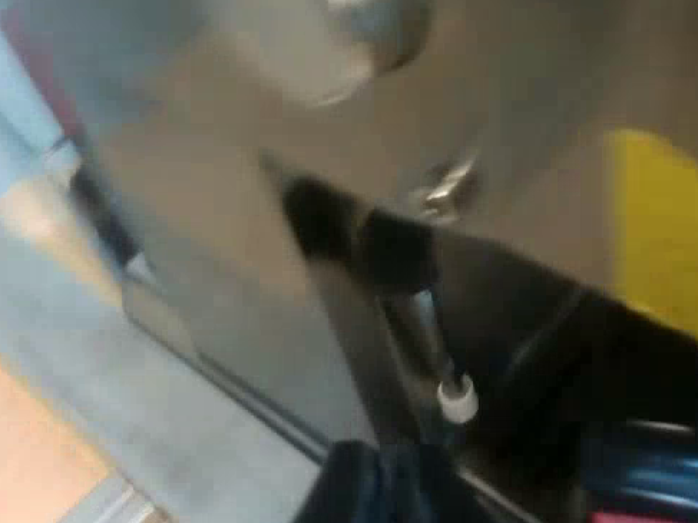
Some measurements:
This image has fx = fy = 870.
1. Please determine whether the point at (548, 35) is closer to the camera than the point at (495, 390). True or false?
True.
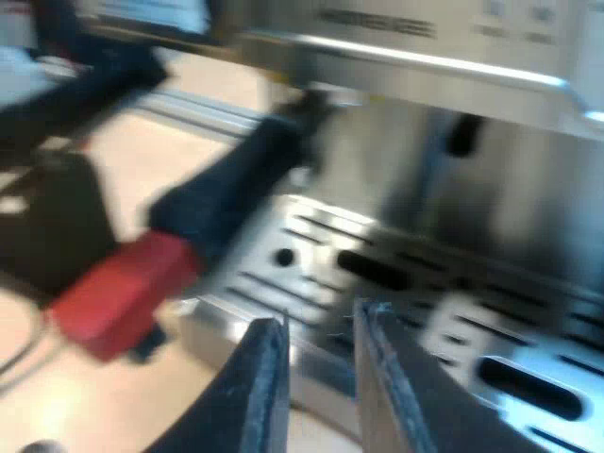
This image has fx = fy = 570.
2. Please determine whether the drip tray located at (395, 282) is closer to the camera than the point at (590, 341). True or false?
False.
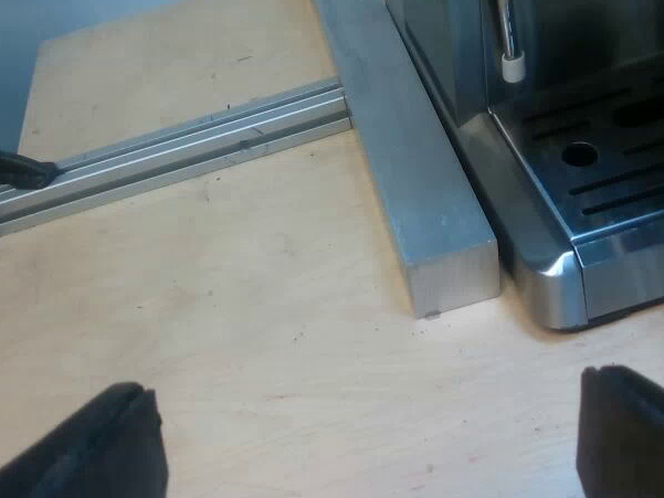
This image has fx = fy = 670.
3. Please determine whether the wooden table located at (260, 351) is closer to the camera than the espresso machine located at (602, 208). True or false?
False.
